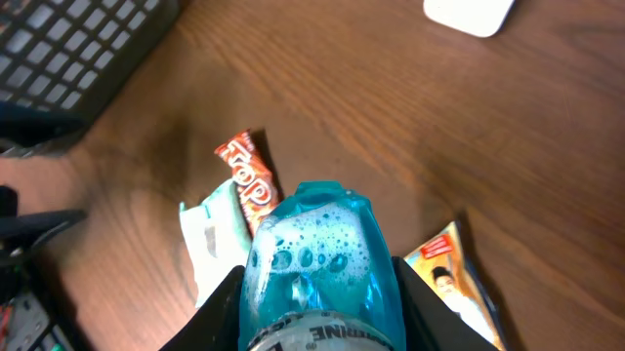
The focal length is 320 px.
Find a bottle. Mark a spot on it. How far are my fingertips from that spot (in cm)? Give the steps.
Where the fingertips would meet: at (308, 290), depth ≈ 9.5 cm
Bottle: at (322, 302), depth ≈ 7.0 cm
Forward = object depth − fingertip depth = 7.0 − 9.5 = -2.5 cm
Right of the fingertips ≈ 0.3 cm
Down from the fingertips ≈ -0.6 cm
Straight-line distance = √(forward² + right² + down²) = √((-2.5)² + 0.3² + (-0.6)²) = 2.6 cm
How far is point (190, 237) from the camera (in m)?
0.359
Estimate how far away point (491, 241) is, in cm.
30.9
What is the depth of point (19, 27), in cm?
34.0
